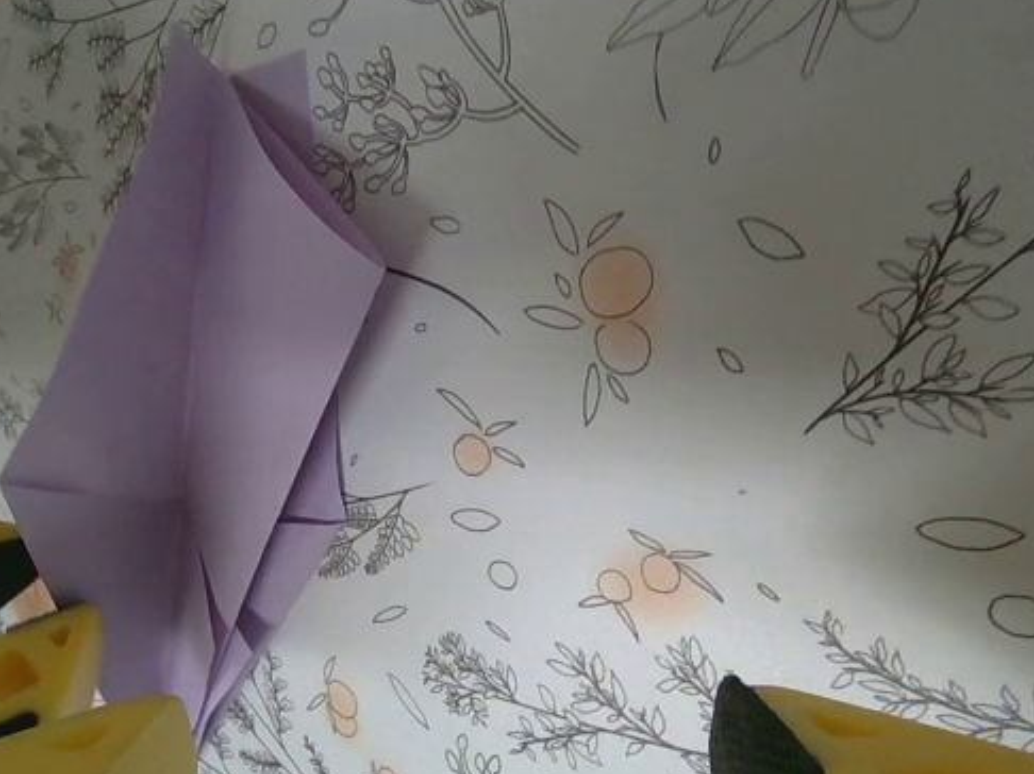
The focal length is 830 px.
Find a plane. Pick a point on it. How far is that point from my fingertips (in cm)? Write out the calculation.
Where the fingertips would meet: pixel (459, 728), depth ≈ 9.3 cm
Plane: pixel (209, 392), depth ≈ 19.0 cm
Ahead = object depth - fingertip depth = 19.0 - 9.3 = 9.7 cm
Right of the fingertips ≈ -5.6 cm
Down from the fingertips ≈ -4.0 cm
Straight-line distance = √(ahead² + right² + down²) = √(9.7² + (-5.6)² + (-4.0)²) = 11.9 cm
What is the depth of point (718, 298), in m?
0.120
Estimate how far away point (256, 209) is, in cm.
17.5
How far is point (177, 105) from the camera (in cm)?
17.5
